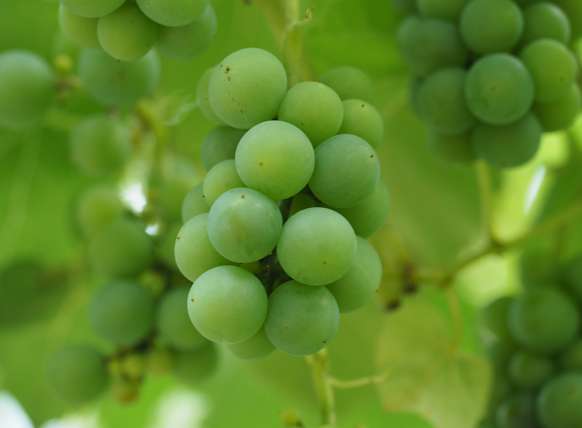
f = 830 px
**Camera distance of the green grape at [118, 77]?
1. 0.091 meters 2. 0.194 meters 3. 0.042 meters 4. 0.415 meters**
2

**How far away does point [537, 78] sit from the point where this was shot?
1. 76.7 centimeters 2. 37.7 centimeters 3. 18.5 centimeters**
3

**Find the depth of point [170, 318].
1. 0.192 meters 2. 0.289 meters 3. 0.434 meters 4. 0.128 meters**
1

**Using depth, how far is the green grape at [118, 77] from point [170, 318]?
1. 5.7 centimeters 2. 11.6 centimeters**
1

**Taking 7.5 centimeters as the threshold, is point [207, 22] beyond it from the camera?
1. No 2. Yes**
2

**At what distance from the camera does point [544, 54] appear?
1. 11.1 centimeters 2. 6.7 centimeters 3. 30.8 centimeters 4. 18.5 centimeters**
4

